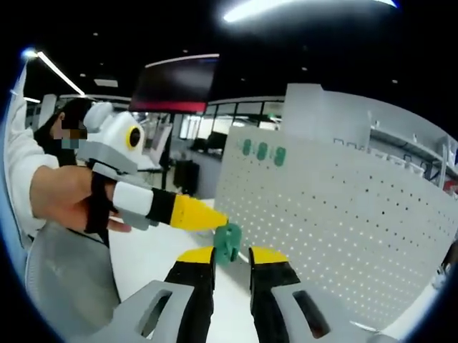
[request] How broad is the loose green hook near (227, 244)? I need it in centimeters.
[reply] Roughly 2.3 centimeters.
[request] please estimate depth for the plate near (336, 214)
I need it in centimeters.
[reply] It's about 23.5 centimeters away.
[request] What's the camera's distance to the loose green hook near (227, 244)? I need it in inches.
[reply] Depth: 4.6 inches.
